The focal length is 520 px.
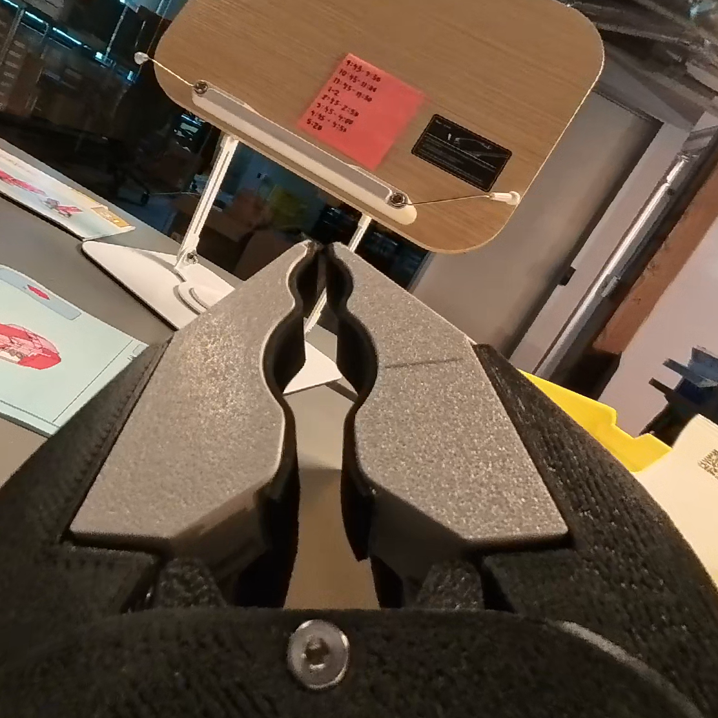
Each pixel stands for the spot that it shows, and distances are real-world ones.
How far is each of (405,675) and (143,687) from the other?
2.4cm

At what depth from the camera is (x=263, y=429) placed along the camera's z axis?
8.0 cm

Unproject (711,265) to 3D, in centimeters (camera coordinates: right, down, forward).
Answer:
(292.5, -82.8, 449.6)

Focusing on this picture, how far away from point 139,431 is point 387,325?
0.05m

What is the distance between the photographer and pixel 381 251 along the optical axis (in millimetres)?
4540

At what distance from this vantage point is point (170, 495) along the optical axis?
0.232 ft

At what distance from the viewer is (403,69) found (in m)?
0.41

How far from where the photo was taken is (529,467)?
7.7 centimetres

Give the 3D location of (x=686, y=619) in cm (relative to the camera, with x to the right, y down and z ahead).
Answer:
(3.5, 2.7, 6.3)

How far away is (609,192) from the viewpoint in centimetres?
393.1

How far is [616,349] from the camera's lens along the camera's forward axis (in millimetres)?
2815

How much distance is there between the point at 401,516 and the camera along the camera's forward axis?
72mm

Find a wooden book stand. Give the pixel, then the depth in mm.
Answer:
[376,49], 415 mm

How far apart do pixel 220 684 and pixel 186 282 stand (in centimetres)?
45.5
